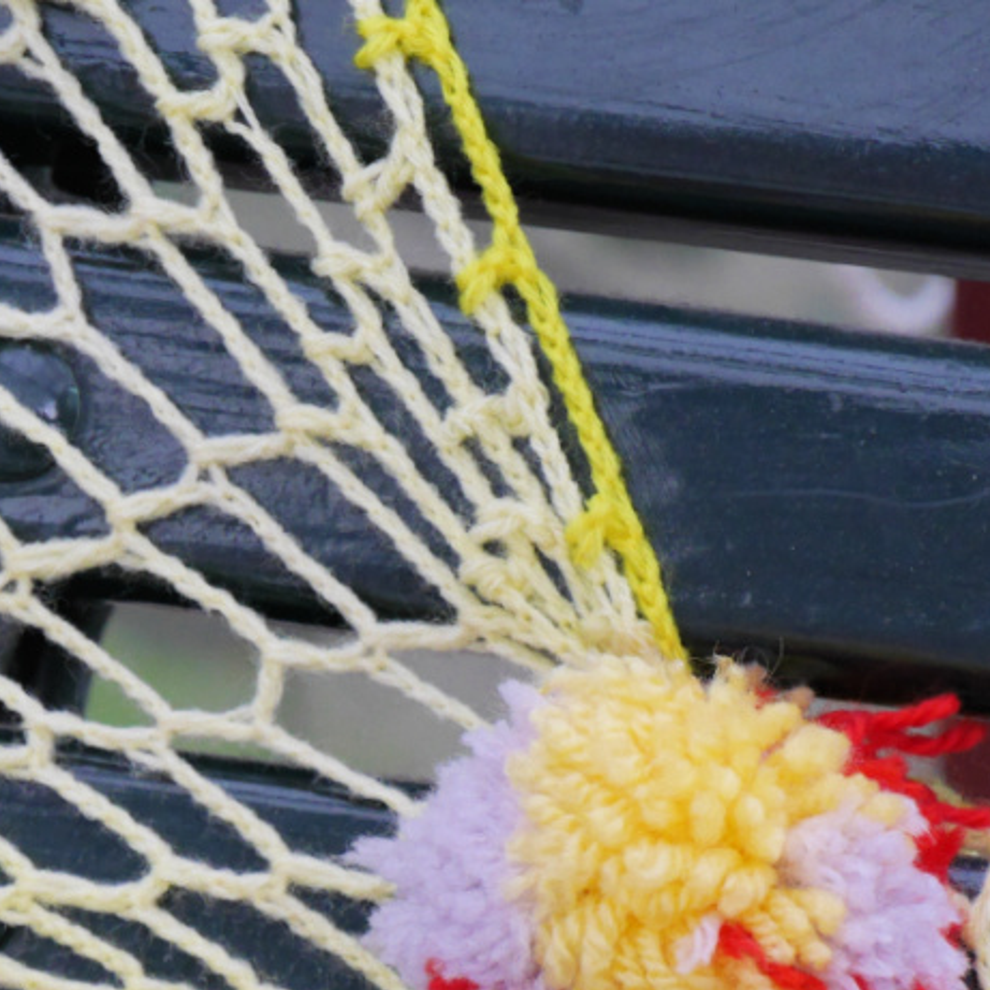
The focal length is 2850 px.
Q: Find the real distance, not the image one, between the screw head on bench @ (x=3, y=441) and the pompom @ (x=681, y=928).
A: 132 mm
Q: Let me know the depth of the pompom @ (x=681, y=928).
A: 385 mm
